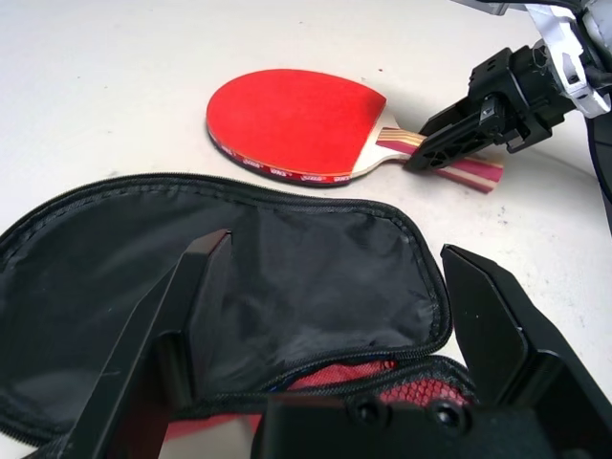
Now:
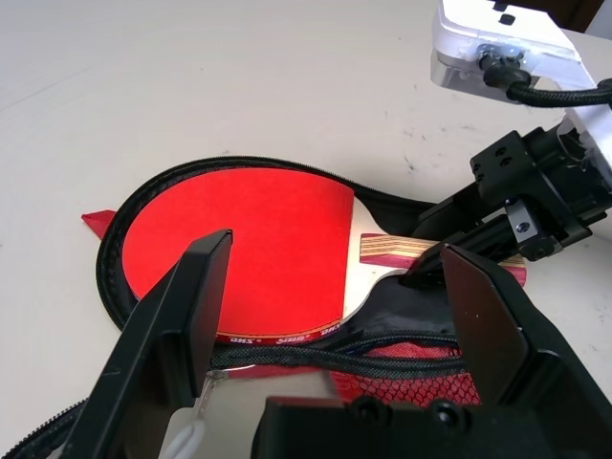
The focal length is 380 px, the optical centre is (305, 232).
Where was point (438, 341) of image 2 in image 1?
[366, 359]
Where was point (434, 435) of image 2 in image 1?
on the gripper
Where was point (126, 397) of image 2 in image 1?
on the gripper
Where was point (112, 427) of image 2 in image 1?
on the gripper
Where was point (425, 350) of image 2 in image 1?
[352, 372]
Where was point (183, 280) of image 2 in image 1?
on the gripper
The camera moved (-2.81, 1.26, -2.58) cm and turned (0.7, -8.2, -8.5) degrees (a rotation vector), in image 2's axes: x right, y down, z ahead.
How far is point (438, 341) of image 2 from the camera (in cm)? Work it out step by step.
In image 1: (366, 359)
Lens distortion: small
With the camera's turn undone = (366, 359) rotated by (-0.7, 8.2, 8.5) degrees = (403, 380)
Disparity in y = 380 - 341 = 39 px
Pixels from centre = 380 - 232 = 148 px
Depth = (focal length * move down - pixels from centre * move ahead) / disparity = (380 * 1.26 - 148 * (-2.58)) / 39 = (478.8 - (-381.84)) / 39 = 860.64 / 39 = 22.1 cm
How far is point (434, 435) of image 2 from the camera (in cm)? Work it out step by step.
In image 1: it moves with the camera, so can't triangulate
Depth by eye ≈ 5.7 cm
